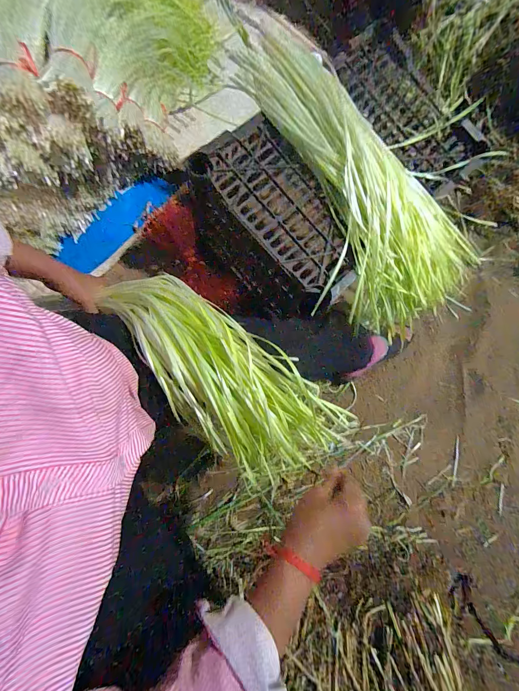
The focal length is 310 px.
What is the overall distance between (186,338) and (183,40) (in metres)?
0.79

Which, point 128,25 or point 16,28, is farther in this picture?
point 128,25

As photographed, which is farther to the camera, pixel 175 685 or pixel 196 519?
pixel 196 519

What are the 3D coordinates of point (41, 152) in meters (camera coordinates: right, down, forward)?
(-0.393, -0.348, 0.567)

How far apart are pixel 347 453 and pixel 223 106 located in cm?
93.9

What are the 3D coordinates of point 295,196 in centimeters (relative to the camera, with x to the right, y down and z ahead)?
(6.2, -25.8, 54.6)

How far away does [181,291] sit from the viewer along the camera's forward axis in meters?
0.46

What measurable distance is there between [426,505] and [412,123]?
83.1 centimetres

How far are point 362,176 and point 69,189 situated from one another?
23.20 inches

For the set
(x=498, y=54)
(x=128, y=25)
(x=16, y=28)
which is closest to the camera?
(x=16, y=28)

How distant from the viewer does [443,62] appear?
0.84 metres

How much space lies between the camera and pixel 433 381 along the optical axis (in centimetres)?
80.8

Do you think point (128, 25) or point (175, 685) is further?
point (128, 25)

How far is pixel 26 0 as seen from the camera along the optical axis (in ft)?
1.70

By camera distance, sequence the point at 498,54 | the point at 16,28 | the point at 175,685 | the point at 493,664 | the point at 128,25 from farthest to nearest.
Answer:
the point at 498,54
the point at 493,664
the point at 128,25
the point at 16,28
the point at 175,685

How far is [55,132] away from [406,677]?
1.07 m

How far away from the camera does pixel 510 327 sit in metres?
0.85

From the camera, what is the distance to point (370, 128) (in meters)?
0.54

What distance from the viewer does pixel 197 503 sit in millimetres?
700

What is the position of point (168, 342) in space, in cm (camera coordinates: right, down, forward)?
(-12.8, -0.5, 44.0)

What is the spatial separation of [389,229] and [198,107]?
25.21 inches

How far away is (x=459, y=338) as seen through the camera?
835 millimetres

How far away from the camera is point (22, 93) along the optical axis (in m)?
0.51
